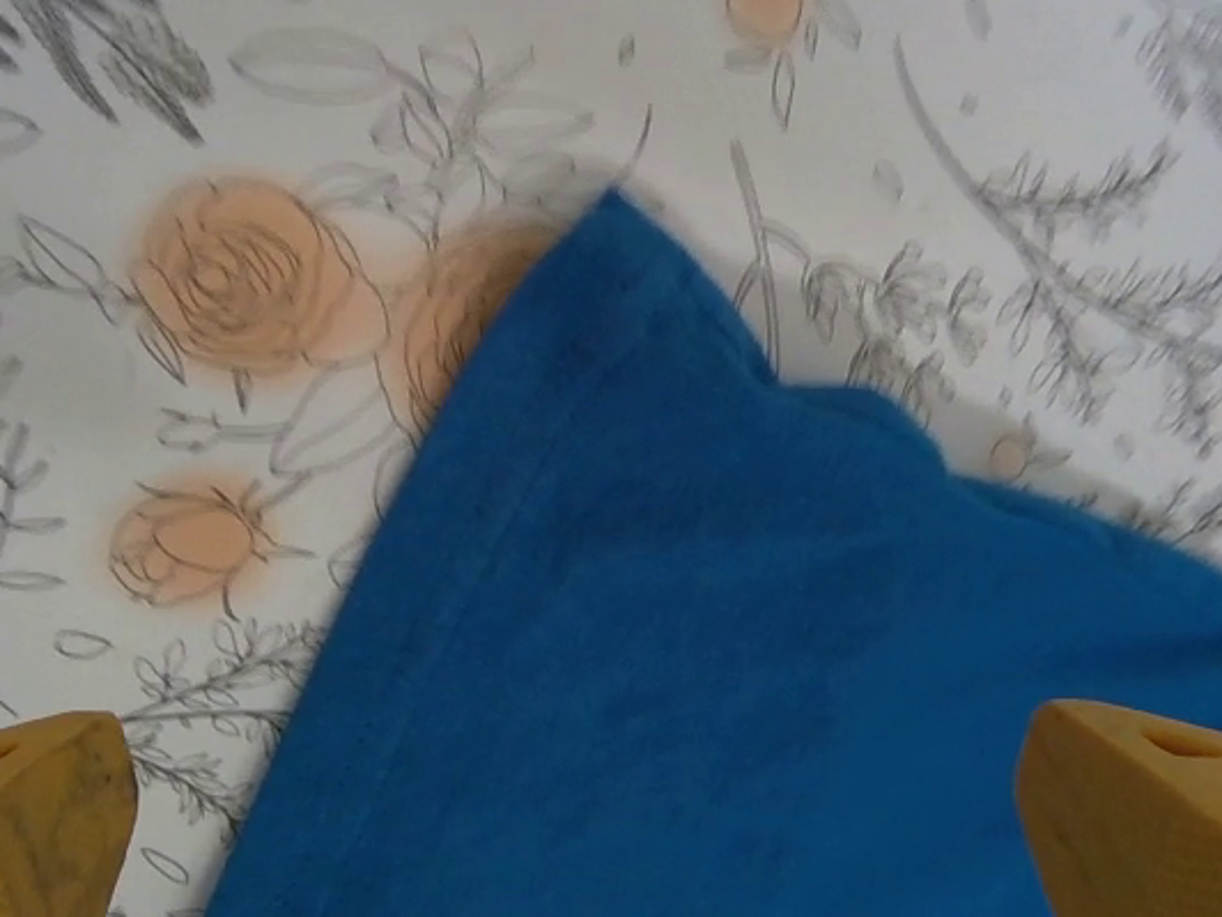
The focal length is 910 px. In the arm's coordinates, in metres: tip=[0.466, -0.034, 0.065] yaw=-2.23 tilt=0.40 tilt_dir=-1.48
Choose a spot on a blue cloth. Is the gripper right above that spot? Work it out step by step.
Blue cloth: pixel (685, 669)
Spot straight below the gripper: (477, 588)
Error right in the picture ≈ 0.035 m
Error up in the picture ≈ -0.020 m
Picture right, in the arm's axes = (cos(yaw), sin(yaw)) = (cos(-2.23), sin(-2.23)) = (-0.612, -0.790)
Picture up, in the arm's axes = (-sin(yaw), cos(yaw)) = (0.790, -0.612)
Move = error right × picture right + error up × picture up = 0.035 × (-0.612, -0.790) + (-0.020) × (0.790, -0.612) = (-0.037, -0.015) m
New position = tip + move = (0.466, -0.034) + (-0.037, -0.015) = (0.429, -0.049) m
Distance to move = √((-0.037)² + (-0.015)²) = 0.040 m
Lined up (within 0.02 m)? 0.040 ≥ 0.02, so no
